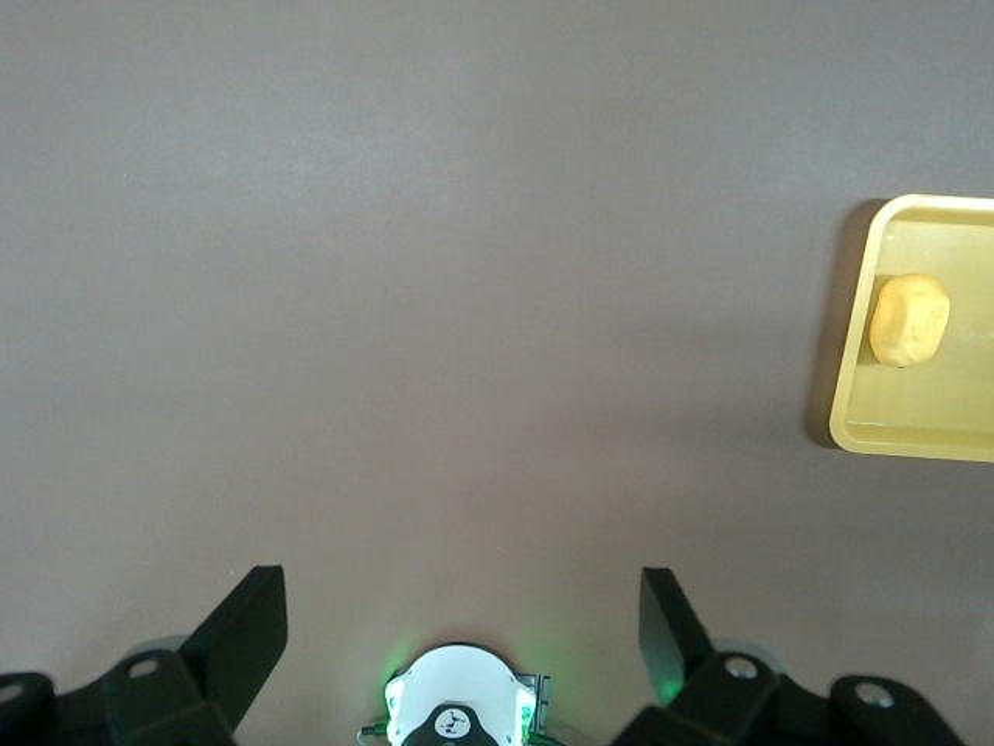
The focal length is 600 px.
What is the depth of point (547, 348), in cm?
63.8
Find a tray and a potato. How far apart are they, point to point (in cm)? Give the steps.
Tray: pixel (917, 432), depth ≈ 63.3 cm
Potato: pixel (907, 319), depth ≈ 57.2 cm
Difference across the image ≈ 12.5 cm
Depth difference = 63.3 − 57.2 = 6.1 cm
Distance = √(difference across the image² + depth difference²) = √(12.5² + 6.1²) = 13.9 cm
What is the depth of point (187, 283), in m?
0.644
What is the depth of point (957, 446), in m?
0.622
